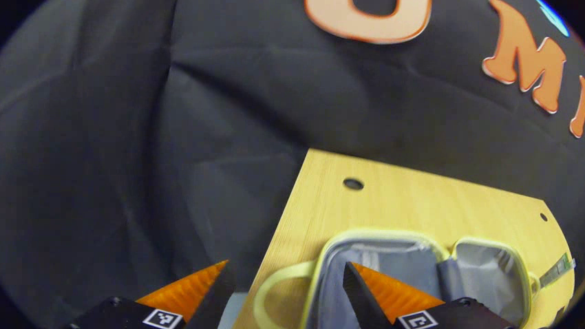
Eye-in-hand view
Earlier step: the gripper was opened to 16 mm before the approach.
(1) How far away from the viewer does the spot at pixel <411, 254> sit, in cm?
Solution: About 32.7cm.
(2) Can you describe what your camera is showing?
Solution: Two orange-and-black gripper fingers reach towards an open grey-lined case with yellow-green trim beside a light wooden board with holes, in front of a dark cloth with orange letters.
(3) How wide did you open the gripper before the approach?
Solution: 16 mm
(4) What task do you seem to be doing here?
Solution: I seem to be reaching towards an open case, perhaps to put something in it or to move or close it.
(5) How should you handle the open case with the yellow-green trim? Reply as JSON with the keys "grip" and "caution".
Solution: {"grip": "Close the fingers gently on the loop handle or the trimmed rim.", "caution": "Move slowly and keep it level so that it doesn't tip or catch on the wooden board."}
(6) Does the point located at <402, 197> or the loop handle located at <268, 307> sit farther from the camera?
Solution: The more distant is the point located at <402, 197>.
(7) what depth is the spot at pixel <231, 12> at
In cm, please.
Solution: I'd say 43.3cm.
